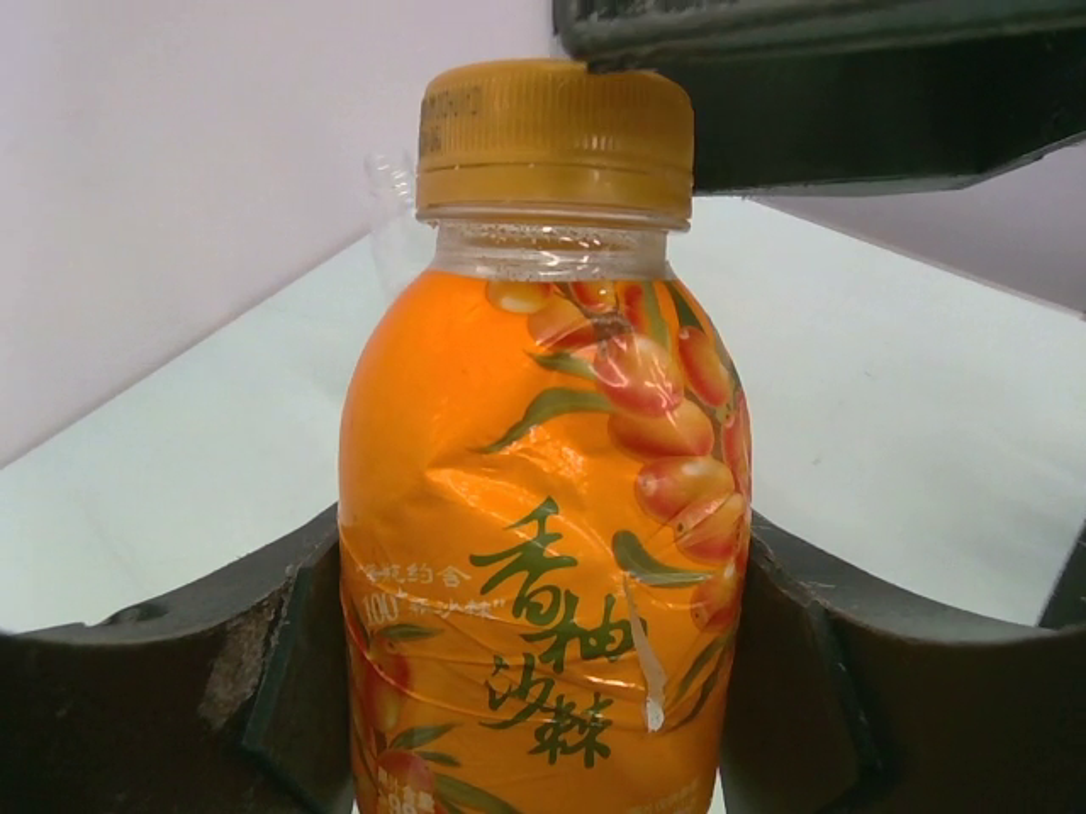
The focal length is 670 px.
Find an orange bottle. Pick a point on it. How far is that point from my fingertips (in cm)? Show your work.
Where the fingertips would meet: pixel (540, 490), depth ~ 14.9 cm
Orange bottle: pixel (545, 448), depth ~ 8.8 cm
Ahead = object depth - fingertip depth = 8.8 - 14.9 = -6.1 cm
Right of the fingertips ~ 0.1 cm
Down from the fingertips ~ -1.3 cm
Straight-line distance = sqrt(ahead**2 + right**2 + down**2) = sqrt((-6.1)**2 + 0.1**2 + (-1.3)**2) = 6.2 cm
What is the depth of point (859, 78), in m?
0.130
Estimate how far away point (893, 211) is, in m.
0.688
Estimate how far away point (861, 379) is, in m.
0.545
